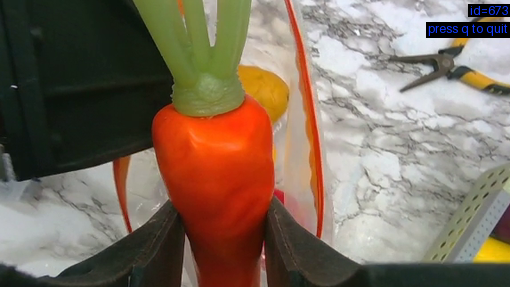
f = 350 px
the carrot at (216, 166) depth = 0.101 metres
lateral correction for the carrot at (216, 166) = left 0.001 metres
